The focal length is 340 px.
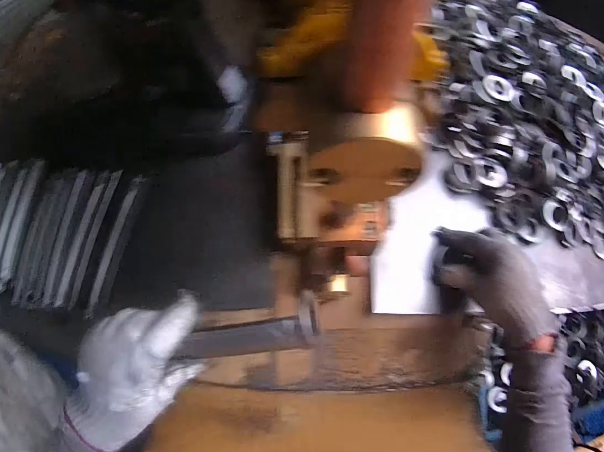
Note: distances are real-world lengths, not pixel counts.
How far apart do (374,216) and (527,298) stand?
22.8cm

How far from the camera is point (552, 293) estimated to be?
0.44 meters

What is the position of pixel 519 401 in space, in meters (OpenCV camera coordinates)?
(0.249, 0.200, 0.288)

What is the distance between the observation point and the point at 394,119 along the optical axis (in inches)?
4.89

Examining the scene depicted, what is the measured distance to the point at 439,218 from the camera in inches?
18.11

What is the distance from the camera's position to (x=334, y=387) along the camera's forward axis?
1.337 feet

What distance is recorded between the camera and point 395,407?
36.3cm

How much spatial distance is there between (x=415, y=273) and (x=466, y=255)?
75 millimetres

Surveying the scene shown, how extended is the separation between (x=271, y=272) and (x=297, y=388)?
0.16 metres

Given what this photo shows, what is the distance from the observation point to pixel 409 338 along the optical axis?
41.0 centimetres

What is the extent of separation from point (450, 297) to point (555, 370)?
18.1cm

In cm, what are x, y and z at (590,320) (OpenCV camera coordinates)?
(63.8, 20.2, 51.8)

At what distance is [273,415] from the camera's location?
349 mm

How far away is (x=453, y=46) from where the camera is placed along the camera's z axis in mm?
527

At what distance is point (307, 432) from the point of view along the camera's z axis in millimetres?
321

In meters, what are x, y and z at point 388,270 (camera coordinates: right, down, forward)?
(0.112, 0.057, 0.425)
